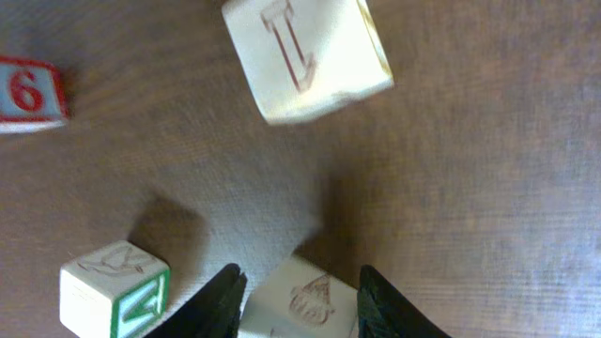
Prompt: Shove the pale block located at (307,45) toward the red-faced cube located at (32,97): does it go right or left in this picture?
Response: left

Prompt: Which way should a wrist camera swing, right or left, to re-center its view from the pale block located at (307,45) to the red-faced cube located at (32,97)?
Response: left

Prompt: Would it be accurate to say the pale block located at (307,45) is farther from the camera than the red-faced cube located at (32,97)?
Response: no

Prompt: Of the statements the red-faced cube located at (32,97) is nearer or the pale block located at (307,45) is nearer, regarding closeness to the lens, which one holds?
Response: the pale block is nearer

